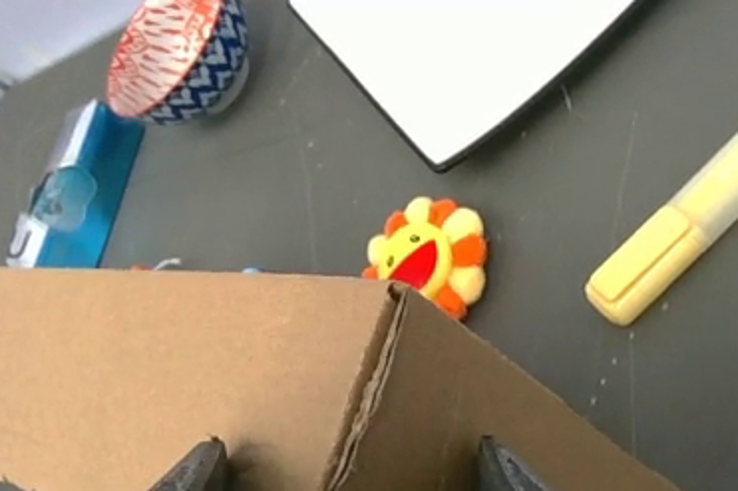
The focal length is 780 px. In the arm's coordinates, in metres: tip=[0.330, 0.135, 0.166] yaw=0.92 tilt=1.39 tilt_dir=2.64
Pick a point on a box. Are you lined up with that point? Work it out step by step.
Box: pixel (68, 386)
Spot straight below the gripper: (360, 460)
Error right in the picture ≈ -0.076 m
Error up in the picture ≈ 0.029 m
Picture right, in the arm's axes = (cos(yaw), sin(yaw)) = (cos(0.92), sin(0.92)) = (0.606, 0.796)
Picture up, in the arm's axes = (-sin(yaw), cos(yaw)) = (-0.796, 0.606)
Move = error right × picture right + error up × picture up = -0.076 × (0.606, 0.796) + 0.029 × (-0.796, 0.606) = (-0.069, -0.043) m
Goal = tip + move = (0.330, 0.135) + (-0.069, -0.043) = (0.261, 0.092) m
Length of the move = √((-0.069)² + (-0.043)²) = 0.081 m
Lined up (within 0.02 m)? 0.081 ≥ 0.02, so no
